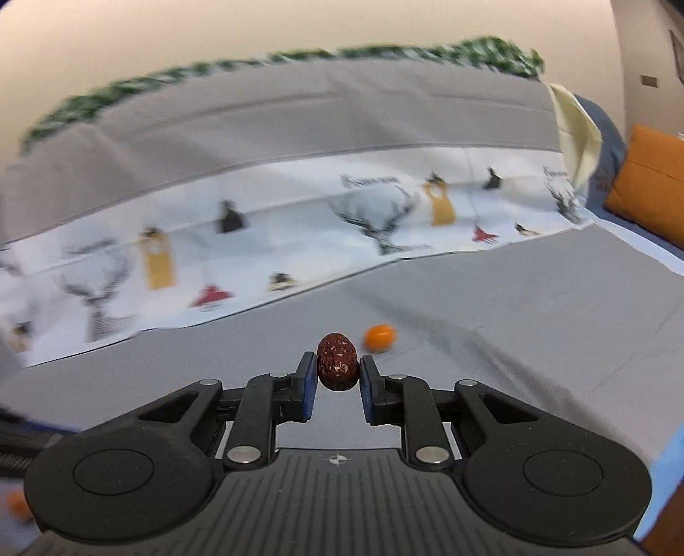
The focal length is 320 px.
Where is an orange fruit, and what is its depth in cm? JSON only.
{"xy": [378, 338], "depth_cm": 40.6}
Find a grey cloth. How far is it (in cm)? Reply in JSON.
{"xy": [571, 323], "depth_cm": 38.8}
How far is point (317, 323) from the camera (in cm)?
47.8
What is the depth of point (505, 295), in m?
0.47
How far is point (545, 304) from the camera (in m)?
0.44
